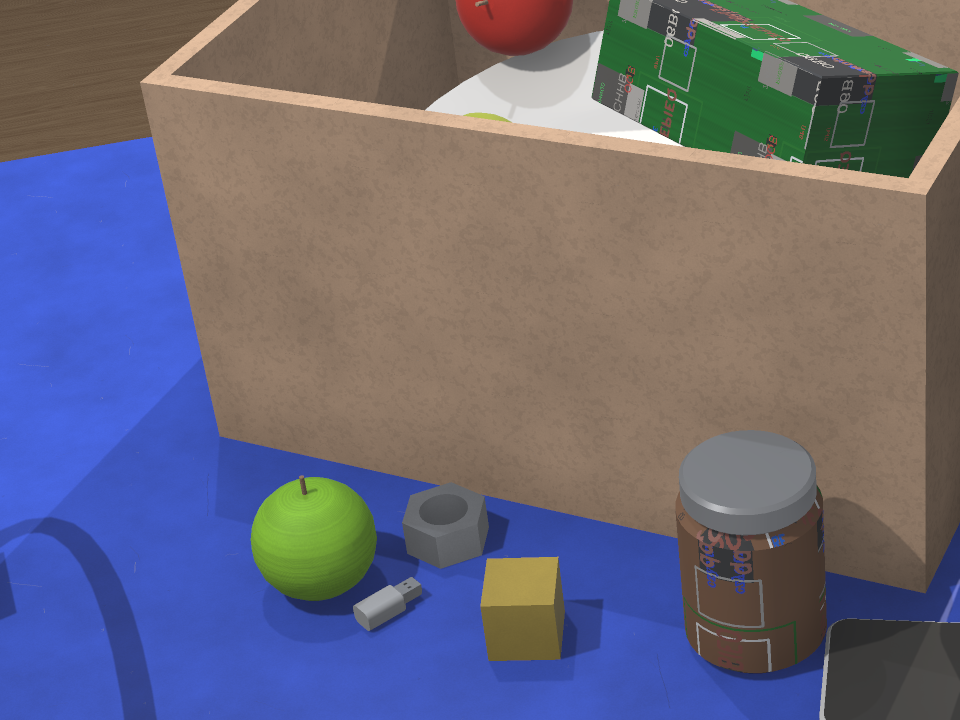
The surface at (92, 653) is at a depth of 1.079 m.
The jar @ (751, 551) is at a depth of 0.965 m.
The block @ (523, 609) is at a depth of 1.021 m.
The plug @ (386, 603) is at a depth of 1.068 m.
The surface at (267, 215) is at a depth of 1.104 m.
